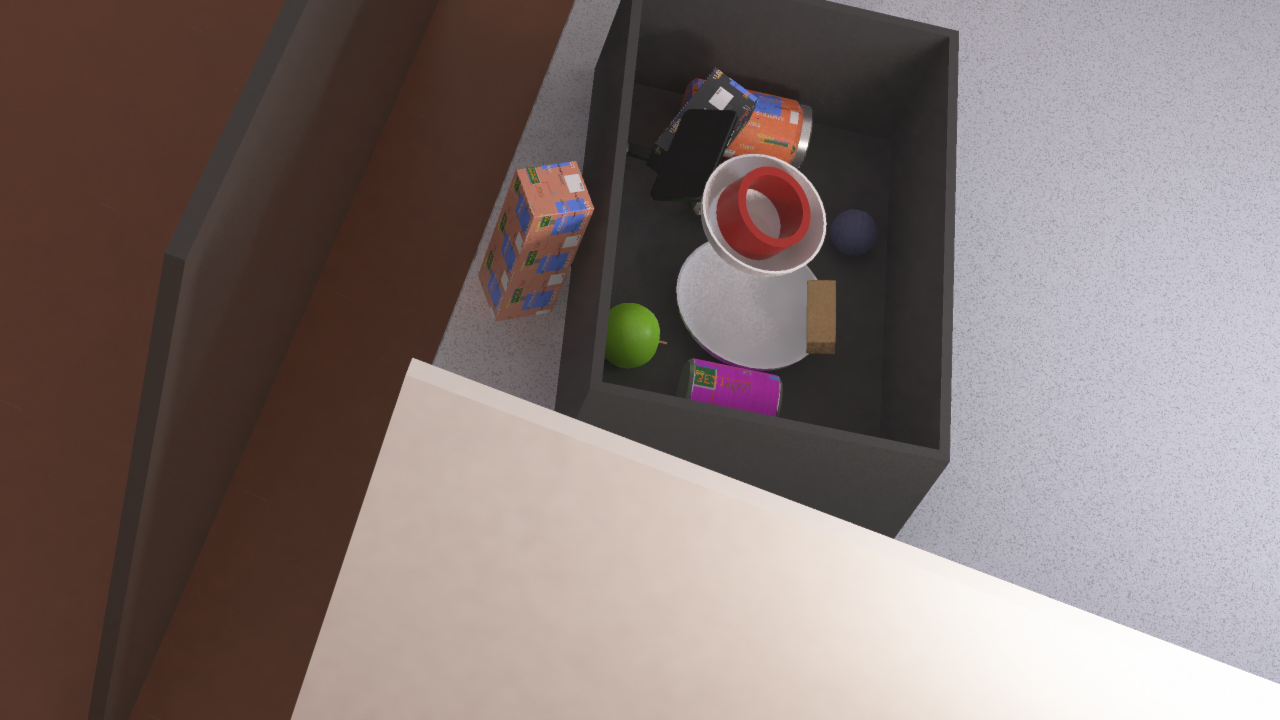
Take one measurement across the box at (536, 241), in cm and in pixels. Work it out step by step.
Actual span ~ 9.5 cm
Edge pixels: (495, 227), (574, 255)
Span in pixels = sqrt((574 - 495)**2 + (255 - 227)**2) = 84 px
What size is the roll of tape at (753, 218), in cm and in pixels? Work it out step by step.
Actual span ~ 10.8 cm
Edge pixels: (724, 236), (802, 189)
Span in pixels = sqrt((802 - 724)**2 + (236 - 189)**2) = 91 px
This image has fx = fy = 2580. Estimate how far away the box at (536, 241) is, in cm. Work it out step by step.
Distance = focal length * actual span / span in pixels = 2580 * 9.5 / 84 = 291.8 cm
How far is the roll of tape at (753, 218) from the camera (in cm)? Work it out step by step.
Distance = focal length * actual span / span in pixels = 2580 * 10.8 / 91 = 306.2 cm
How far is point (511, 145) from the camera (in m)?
4.274
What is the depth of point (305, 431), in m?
3.908
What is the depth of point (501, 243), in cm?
292.2
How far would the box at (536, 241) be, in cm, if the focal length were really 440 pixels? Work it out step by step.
Distance = focal length * actual span / span in pixels = 440 * 9.5 / 84 = 49.8 cm
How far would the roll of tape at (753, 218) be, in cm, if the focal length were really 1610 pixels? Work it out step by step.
Distance = focal length * actual span / span in pixels = 1610 * 10.8 / 91 = 191.1 cm
